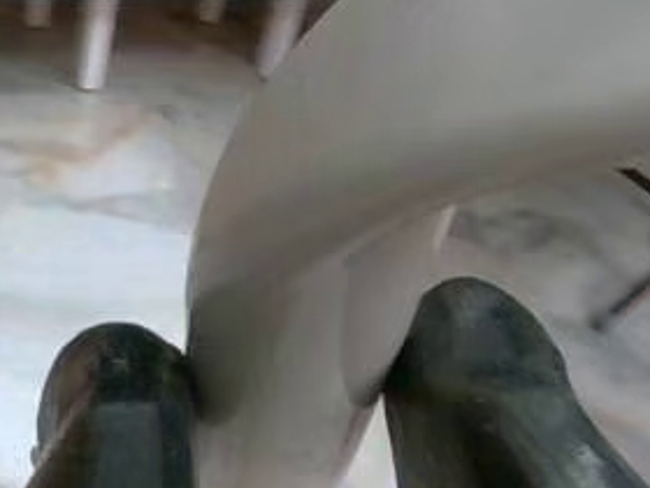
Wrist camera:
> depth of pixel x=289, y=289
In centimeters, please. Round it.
about 8 cm
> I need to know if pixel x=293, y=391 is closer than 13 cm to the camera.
yes
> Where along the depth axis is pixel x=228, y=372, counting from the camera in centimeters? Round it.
about 9 cm
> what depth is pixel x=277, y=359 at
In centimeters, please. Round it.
about 9 cm
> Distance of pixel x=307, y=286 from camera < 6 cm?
no
